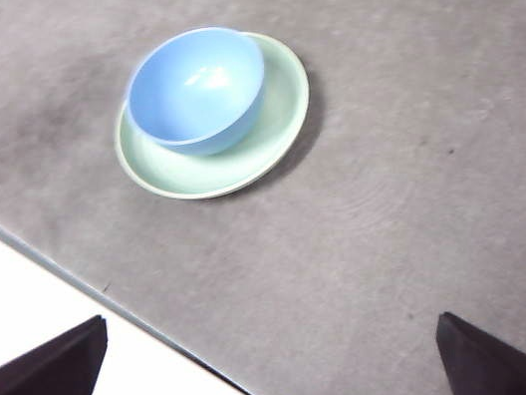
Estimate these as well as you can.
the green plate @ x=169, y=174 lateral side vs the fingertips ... left
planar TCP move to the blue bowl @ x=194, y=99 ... left 3.2 inches, up 0.8 inches
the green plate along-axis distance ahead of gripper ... 13.1 inches
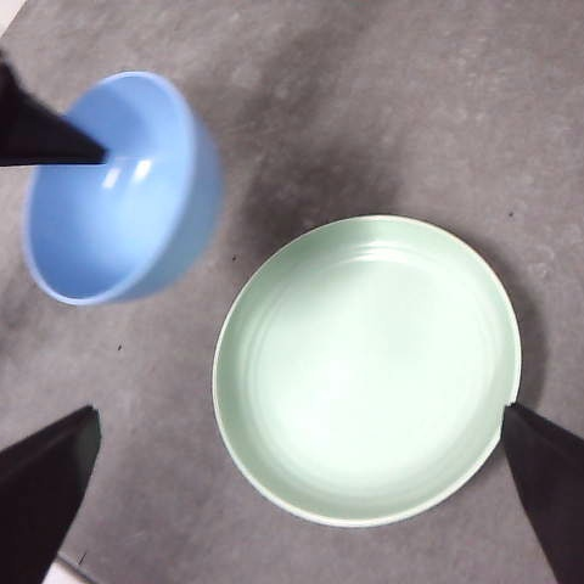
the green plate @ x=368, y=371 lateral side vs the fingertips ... right
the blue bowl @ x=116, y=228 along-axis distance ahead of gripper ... 10.1 inches
